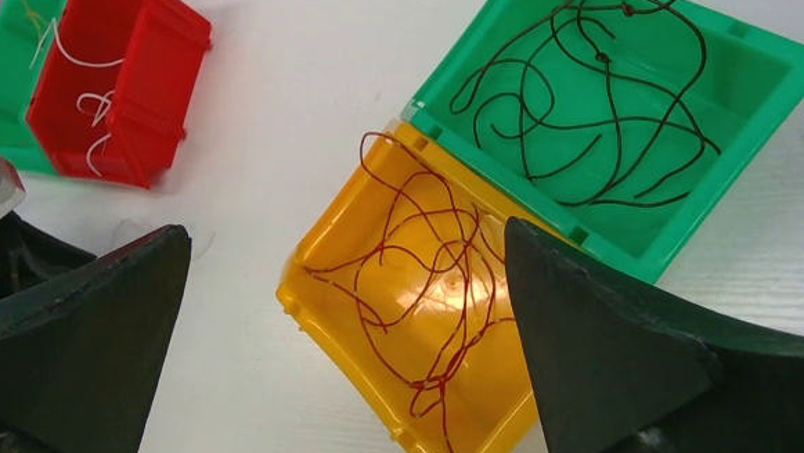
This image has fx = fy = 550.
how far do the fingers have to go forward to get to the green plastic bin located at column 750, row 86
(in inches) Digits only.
4.2
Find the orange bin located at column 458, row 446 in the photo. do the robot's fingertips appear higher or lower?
higher
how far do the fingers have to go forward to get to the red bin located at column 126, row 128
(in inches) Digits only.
8.6
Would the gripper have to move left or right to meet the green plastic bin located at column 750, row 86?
right
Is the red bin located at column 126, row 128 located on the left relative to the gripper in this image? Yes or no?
yes
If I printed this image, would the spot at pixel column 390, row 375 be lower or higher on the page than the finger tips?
lower
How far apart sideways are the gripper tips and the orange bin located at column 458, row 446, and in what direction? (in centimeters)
4.8 to the right
